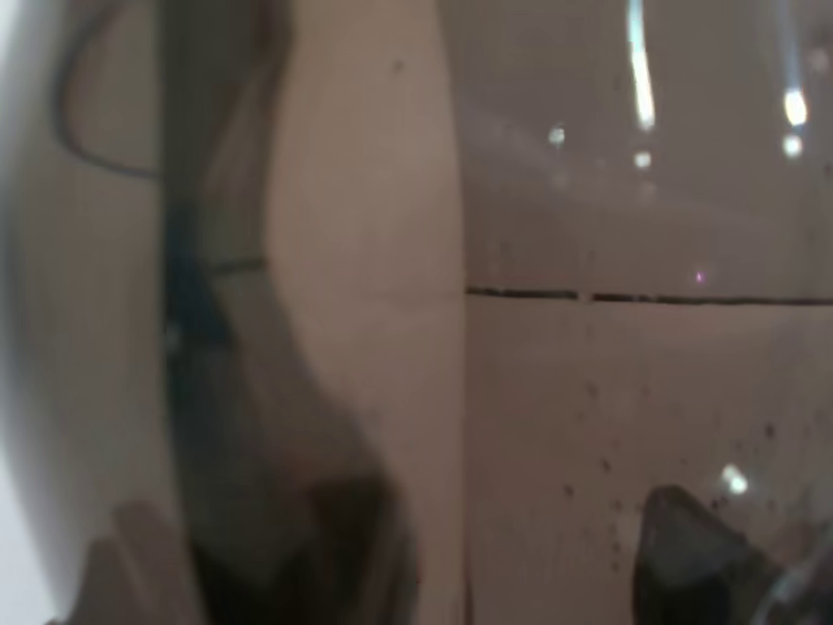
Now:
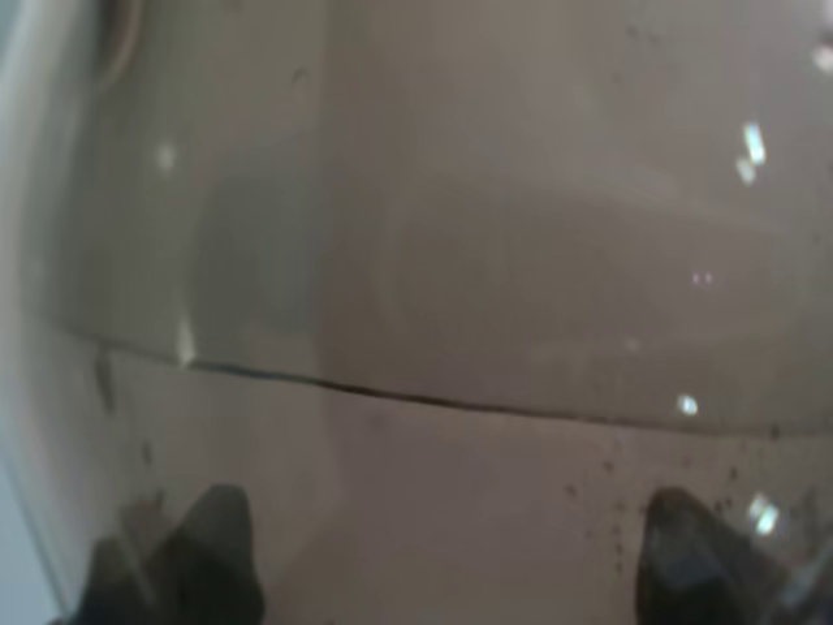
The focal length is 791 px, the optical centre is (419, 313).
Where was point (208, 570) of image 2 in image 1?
on the gripper
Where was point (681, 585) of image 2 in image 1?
on the gripper
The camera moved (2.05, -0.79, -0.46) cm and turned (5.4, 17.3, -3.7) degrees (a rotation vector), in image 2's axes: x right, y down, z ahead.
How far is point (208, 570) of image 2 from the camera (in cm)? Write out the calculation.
Same point in image 1: it moves with the camera, so can't triangulate
Depth by eye ~ 9.7 cm
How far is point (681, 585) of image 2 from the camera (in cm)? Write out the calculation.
Same point in image 1: it moves with the camera, so can't triangulate
Depth by eye ~ 10.4 cm
